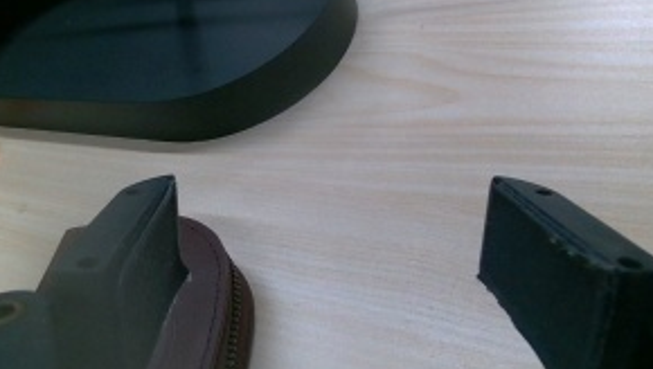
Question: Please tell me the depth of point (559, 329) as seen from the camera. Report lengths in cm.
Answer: approx. 8.0 centimeters

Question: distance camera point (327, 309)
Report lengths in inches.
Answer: approx. 6.8 inches

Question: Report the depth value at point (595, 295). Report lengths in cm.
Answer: approx. 7.0 centimeters

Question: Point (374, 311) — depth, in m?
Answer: approx. 0.168 meters

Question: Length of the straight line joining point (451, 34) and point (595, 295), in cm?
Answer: approx. 18.8 centimeters

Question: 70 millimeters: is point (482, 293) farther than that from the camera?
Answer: yes

